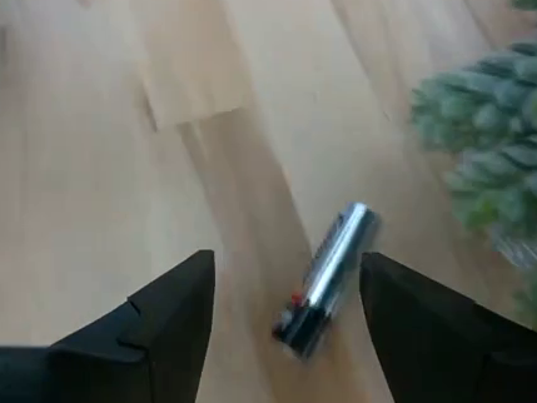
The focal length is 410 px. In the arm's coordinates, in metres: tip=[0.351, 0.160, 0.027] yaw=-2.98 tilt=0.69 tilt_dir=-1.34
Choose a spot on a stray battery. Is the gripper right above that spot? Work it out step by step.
Stray battery: at (308, 313)
Spot straight below the gripper: (291, 283)
Offset right in the image ~ 0.004 m
Offset up in the image ~ -0.010 m
Image right, in the arm's axes = (cos(yaw), sin(yaw)) = (cos(-2.98), sin(-2.98)) = (-0.987, -0.161)
Image up, in the arm's axes = (-sin(yaw), cos(yaw)) = (0.161, -0.987)
Move = offset right * image right + offset up * image up = 0.004 * (-0.987, -0.161) + (-0.010) * (0.161, -0.987) = (-0.006, 0.009) m
Goal = tip + move = (0.351, 0.160) + (-0.006, 0.009) = (0.345, 0.169) m
Length of the move = sqrt((-0.006)**2 + 0.009**2) = 0.011 m
Lined up (within 0.02 m)? 0.011 < 0.02, so yes
